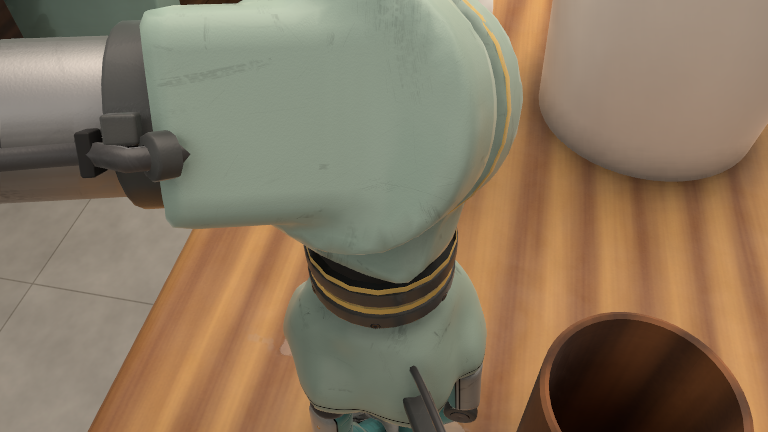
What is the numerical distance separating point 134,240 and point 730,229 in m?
1.359

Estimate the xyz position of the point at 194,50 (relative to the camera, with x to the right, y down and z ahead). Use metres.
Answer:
(-0.047, -0.041, 0.153)

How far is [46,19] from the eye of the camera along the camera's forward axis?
1.837 meters

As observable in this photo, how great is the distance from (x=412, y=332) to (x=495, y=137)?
9.5cm

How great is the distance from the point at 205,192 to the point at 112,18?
6.139ft

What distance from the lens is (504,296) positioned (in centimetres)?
48.3

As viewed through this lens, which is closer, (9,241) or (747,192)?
(747,192)

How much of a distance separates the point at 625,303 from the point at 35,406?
48.28 inches

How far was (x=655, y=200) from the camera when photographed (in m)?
0.545

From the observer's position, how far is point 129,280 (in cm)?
144.9

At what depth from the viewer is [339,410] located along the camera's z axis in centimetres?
26.7

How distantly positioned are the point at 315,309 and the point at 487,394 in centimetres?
22.2

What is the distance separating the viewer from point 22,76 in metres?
0.161

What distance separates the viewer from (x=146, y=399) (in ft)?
1.420

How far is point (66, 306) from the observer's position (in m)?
1.405

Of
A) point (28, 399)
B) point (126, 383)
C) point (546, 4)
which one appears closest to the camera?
point (126, 383)

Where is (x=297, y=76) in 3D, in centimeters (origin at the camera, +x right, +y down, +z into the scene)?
(-2.2, -3.6, 15.7)

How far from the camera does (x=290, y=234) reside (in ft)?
0.597

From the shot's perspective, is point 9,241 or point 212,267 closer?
point 212,267

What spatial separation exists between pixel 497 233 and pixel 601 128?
0.134 meters

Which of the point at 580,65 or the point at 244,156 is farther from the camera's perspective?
the point at 580,65

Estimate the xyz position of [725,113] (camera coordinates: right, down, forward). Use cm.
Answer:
(27.4, -8.2, 49.4)

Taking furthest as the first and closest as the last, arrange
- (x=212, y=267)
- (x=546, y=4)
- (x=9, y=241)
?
(x=9, y=241) → (x=546, y=4) → (x=212, y=267)
